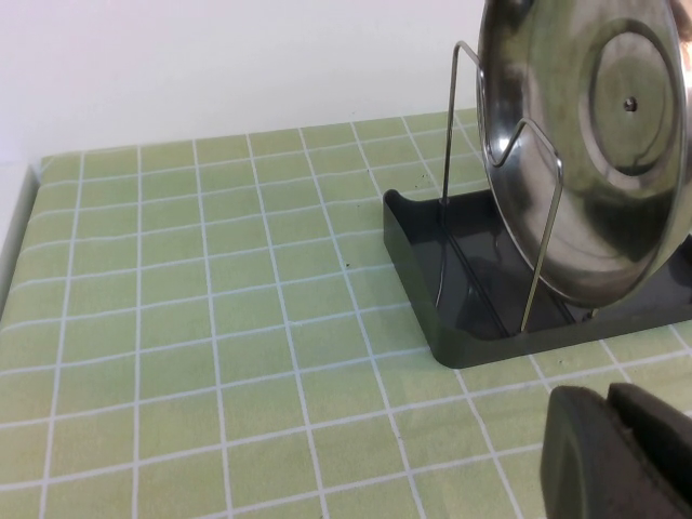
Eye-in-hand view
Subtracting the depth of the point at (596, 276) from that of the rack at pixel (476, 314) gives 6.4 cm.
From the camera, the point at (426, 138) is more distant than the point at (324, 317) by 15.9 cm.
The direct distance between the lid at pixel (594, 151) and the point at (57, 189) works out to 43.5 cm.
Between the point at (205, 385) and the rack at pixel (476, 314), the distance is 18.7 cm.
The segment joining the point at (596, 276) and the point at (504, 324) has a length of 7.6 cm.
